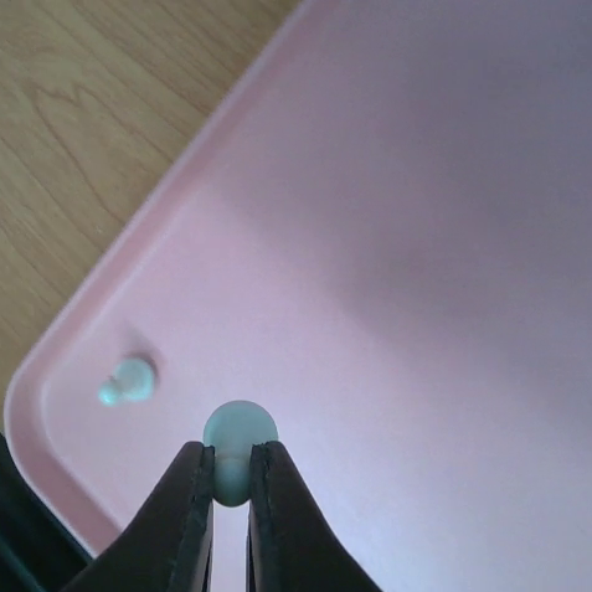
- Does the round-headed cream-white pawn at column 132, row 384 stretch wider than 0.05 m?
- No
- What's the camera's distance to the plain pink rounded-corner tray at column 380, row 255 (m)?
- About 0.151 m.
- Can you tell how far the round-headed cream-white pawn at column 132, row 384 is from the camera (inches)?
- Roughly 7.0 in.
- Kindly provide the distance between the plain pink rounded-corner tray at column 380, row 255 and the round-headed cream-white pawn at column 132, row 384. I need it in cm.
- That's roughly 9.7 cm.
